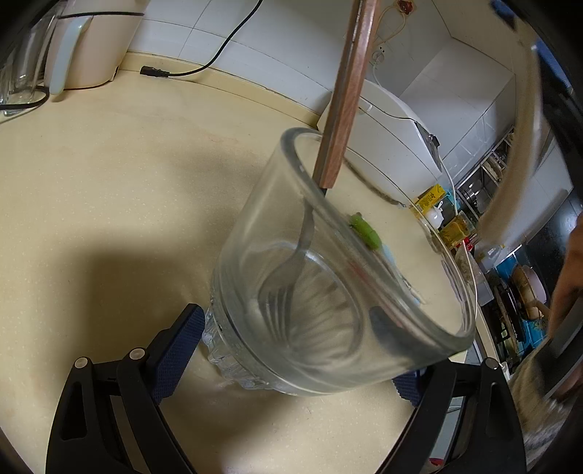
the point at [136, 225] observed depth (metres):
0.129
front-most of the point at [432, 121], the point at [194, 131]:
point at [194, 131]
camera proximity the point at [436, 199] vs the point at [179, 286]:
point at [179, 286]
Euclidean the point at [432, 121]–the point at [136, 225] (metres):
0.782
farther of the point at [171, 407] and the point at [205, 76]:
point at [205, 76]
